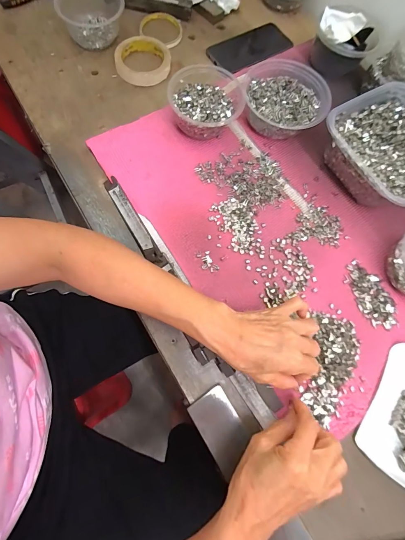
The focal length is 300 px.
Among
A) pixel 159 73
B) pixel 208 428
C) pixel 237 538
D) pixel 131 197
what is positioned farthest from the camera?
pixel 159 73

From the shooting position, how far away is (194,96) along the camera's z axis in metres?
0.430

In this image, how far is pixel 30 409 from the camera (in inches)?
15.42

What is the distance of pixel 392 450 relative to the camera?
1.352 ft

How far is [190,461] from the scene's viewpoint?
59.9cm

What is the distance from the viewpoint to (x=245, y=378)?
398 millimetres

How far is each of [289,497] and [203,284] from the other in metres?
0.230

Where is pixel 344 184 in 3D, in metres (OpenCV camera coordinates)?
(0.214, -0.139, 0.469)

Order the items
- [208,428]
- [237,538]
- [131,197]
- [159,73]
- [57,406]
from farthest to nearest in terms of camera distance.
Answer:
[57,406], [159,73], [131,197], [208,428], [237,538]

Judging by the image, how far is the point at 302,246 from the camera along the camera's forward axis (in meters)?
0.448

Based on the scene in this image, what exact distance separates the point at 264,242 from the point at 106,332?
342 mm

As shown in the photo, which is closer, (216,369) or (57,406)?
(216,369)

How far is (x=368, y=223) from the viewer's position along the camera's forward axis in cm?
47.9

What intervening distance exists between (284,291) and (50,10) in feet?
2.077

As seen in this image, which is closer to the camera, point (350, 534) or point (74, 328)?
point (350, 534)

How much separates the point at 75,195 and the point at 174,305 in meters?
0.234

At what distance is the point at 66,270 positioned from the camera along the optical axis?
0.320 m

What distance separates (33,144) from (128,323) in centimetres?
102.0

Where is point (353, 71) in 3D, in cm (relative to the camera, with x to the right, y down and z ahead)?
(27.2, -36.8, 52.9)

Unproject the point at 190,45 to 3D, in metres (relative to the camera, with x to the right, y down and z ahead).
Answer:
(-0.025, -0.436, 0.519)

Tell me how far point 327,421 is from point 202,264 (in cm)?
23.8

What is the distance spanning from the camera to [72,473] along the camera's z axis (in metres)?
0.513

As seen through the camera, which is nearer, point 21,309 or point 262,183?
point 262,183
